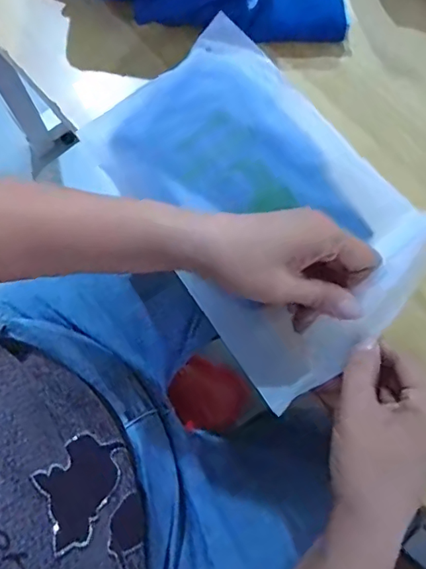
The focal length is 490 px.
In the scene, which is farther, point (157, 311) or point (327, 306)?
point (157, 311)

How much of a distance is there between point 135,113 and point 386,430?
0.931 ft

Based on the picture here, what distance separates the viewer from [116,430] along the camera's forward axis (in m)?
0.376

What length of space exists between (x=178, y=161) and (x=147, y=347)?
8.63 inches

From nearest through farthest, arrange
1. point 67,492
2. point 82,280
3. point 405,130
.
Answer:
point 67,492 < point 405,130 < point 82,280

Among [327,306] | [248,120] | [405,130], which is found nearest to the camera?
[327,306]

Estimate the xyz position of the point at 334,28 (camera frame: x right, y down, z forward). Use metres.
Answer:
(0.110, -0.233, 0.425)

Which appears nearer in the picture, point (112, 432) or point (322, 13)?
point (112, 432)

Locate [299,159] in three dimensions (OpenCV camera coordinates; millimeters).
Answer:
(65, -95, 359)

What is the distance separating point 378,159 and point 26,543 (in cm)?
36.6

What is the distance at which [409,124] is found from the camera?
421mm

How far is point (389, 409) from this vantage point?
0.956 ft

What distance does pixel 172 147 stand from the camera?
0.367 metres

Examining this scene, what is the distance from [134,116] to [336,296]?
0.687 feet

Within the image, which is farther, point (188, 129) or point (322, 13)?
point (322, 13)

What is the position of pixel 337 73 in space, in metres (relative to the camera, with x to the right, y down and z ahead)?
(0.111, -0.191, 0.425)

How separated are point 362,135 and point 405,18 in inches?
5.08

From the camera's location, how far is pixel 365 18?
431mm

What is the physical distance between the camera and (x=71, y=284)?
48.3 centimetres

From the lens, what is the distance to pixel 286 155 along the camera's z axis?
358mm

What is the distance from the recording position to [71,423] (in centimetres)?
34.6

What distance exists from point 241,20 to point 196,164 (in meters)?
0.153

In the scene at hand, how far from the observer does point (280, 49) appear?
422 millimetres
